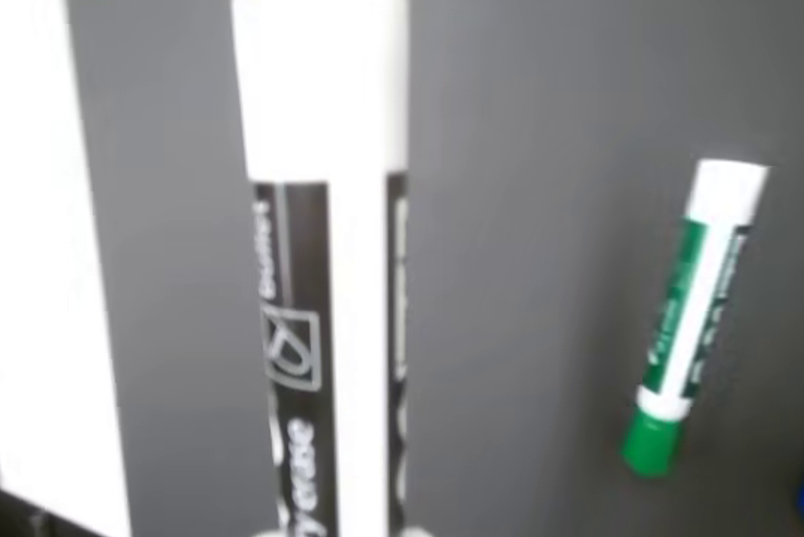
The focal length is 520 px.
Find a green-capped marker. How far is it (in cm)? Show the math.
Pixel: (691, 314)
Edge pixels: (636, 471), (735, 161)
Size in pixels = sqrt((735 - 636)**2 + (471 - 161)**2) = 325 px
True size ~ 10.9 cm
Depth = focal length * true size / size in pixels = 520 * 10.9 / 325 = 17.4 cm
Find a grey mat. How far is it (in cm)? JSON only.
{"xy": [534, 77], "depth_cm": 18.4}
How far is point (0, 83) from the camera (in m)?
0.288
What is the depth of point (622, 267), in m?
0.192
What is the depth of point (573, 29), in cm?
17.4
